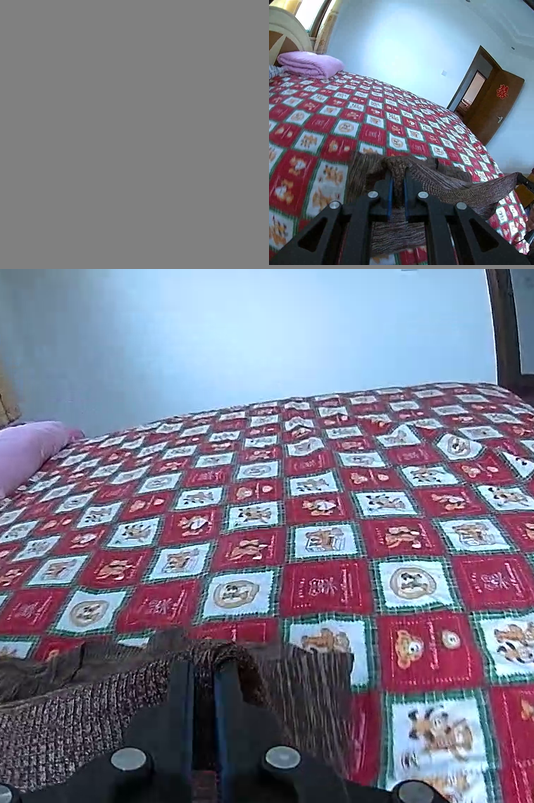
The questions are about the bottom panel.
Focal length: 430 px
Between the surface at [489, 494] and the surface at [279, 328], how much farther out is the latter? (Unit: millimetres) 1317
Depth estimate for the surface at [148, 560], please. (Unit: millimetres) 600
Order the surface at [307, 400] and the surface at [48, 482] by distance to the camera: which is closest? surface at [48, 482]
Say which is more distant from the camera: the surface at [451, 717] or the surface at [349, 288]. surface at [349, 288]
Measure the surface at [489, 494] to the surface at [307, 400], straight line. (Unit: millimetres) 777
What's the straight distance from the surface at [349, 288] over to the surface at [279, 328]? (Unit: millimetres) 408
